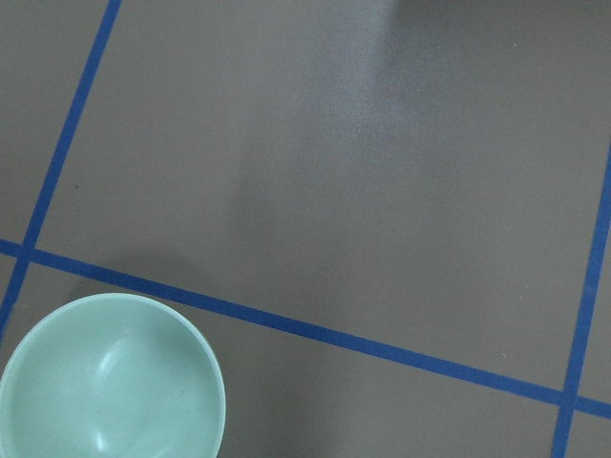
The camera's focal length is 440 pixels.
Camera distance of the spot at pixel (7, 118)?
~33.4cm

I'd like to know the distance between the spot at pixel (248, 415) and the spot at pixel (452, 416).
~14.3cm

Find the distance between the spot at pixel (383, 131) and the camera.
~33.0cm

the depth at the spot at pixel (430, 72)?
~33.5cm

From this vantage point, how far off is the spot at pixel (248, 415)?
~30.9cm

